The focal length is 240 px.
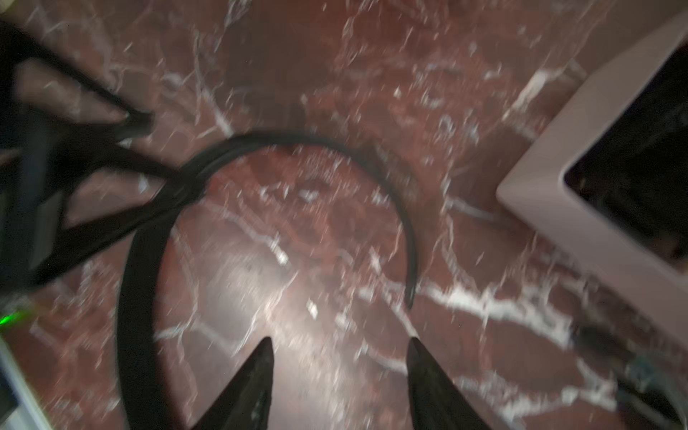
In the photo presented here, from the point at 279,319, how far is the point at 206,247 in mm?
94

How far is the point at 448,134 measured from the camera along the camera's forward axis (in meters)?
0.198

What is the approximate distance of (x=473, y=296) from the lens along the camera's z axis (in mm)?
192

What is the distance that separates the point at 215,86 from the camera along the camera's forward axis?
0.233 metres

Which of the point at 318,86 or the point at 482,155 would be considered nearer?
the point at 482,155

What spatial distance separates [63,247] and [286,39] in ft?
0.701

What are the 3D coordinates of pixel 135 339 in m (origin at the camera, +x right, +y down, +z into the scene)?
(-0.194, 0.114, 0.231)

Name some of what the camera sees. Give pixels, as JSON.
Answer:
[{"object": "dark mass", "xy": [632, 168]}]

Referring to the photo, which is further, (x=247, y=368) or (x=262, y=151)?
(x=262, y=151)

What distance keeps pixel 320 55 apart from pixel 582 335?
29.7cm

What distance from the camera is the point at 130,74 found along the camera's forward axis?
0.248 metres

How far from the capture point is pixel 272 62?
0.735 ft

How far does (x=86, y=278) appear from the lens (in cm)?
25.0

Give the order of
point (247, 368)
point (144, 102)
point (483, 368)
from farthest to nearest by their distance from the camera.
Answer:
point (144, 102) → point (483, 368) → point (247, 368)

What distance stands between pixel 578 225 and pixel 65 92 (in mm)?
468

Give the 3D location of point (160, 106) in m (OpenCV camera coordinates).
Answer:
(-0.178, -0.098, 0.241)

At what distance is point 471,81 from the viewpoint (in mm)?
197

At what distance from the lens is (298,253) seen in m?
0.216
